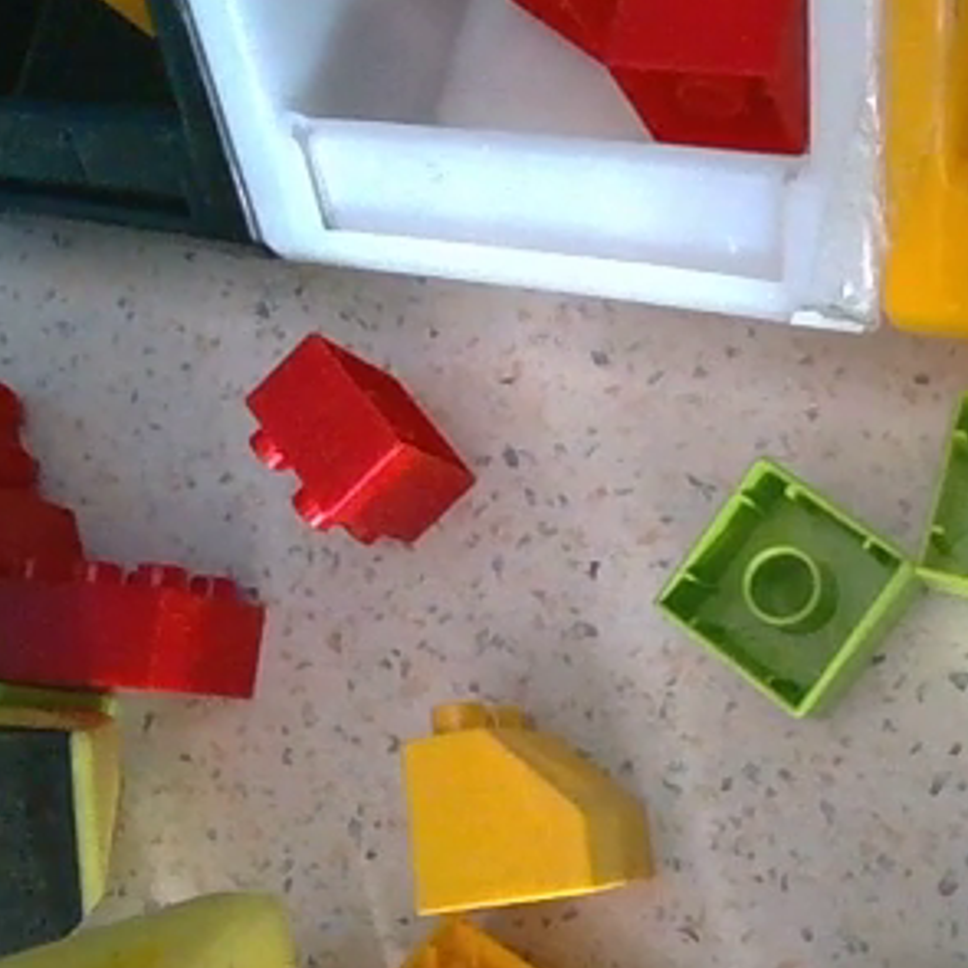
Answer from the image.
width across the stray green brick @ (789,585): 3.4 centimetres.
